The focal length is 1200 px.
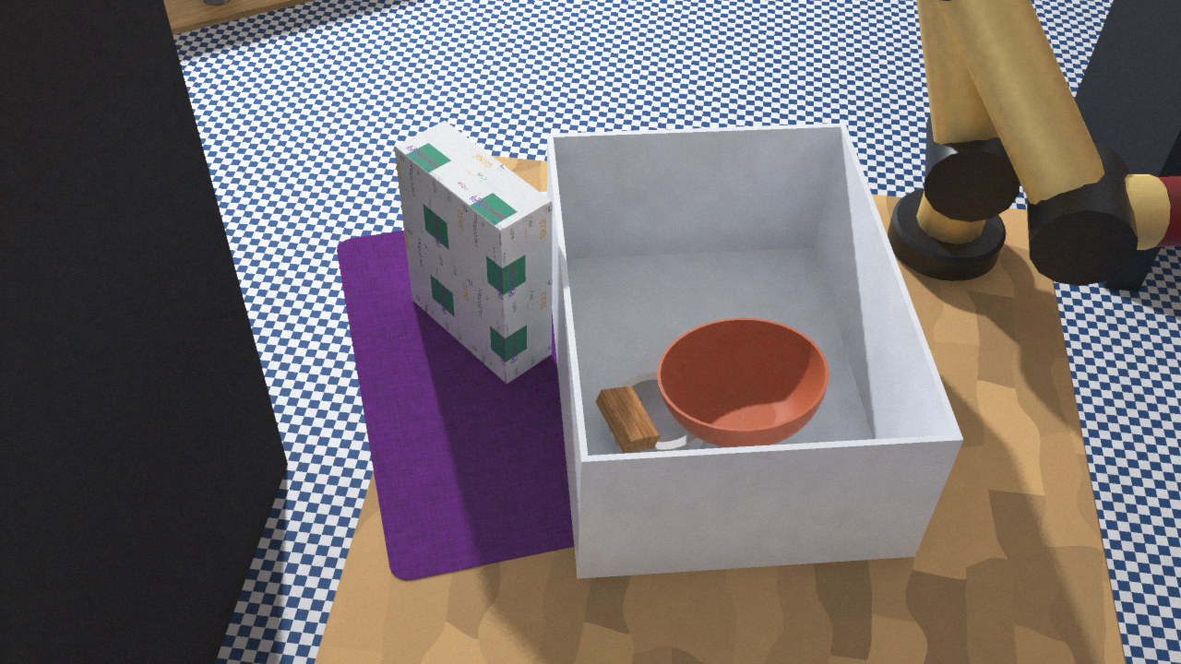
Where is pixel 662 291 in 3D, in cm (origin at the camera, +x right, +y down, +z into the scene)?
(7.7, -4.3, 127.7)

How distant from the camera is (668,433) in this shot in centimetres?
114.8

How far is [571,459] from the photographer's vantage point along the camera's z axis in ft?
3.419

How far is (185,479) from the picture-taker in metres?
1.555

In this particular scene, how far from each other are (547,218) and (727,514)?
306 millimetres

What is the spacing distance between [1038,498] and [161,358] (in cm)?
99.0

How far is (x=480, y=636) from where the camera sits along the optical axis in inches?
39.53

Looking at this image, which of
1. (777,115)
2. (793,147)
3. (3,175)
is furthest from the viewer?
(777,115)

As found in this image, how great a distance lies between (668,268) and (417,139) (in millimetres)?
325

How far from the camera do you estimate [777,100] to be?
2.685 meters

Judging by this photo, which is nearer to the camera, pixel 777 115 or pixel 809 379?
pixel 809 379

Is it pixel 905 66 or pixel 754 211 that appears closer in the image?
pixel 754 211

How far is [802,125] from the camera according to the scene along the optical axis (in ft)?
3.953

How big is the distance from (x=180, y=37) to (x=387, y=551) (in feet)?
6.854

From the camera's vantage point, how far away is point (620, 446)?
109.2 centimetres

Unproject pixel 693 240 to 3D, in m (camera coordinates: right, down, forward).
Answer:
(0.111, -0.099, 1.303)

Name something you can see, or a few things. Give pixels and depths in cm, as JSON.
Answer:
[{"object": "box", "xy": [477, 249], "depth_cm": 108.8}]

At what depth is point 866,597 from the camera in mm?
1039
